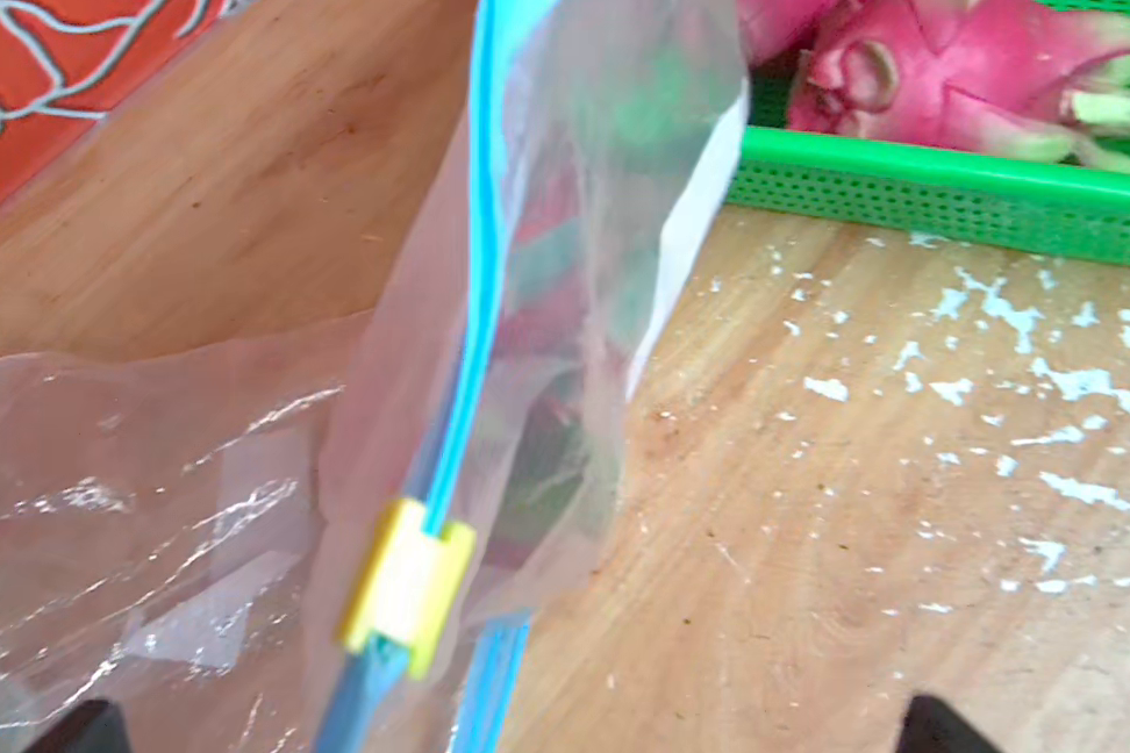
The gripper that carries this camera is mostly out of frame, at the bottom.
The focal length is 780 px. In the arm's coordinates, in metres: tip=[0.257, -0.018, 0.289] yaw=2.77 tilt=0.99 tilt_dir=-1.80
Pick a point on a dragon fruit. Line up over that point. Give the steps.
Dragon fruit: at (946, 64)
Where the gripper would land: (640, 749)
Gap right in the picture ~ 0.158 m
Gap up in the picture ~ 0.242 m
Picture right, in the arm's axes = (cos(yaw), sin(yaw)) = (cos(2.77), sin(2.77)) = (-0.932, 0.363)
Picture up, in the arm's axes = (-sin(yaw), cos(yaw)) = (-0.363, -0.932)
Move = gap right * picture right + gap up * picture up = 0.158 * (-0.932, 0.363) + 0.242 * (-0.363, -0.932) = (-0.235, -0.168) m
New position = tip + move = (0.257, -0.018) + (-0.235, -0.168) = (0.022, -0.186) m
Distance to move = sqrt((-0.235)**2 + (-0.168)**2) = 0.289 m
Lined up to begin with (within 0.02 m)? 0.289 >= 0.02, so no
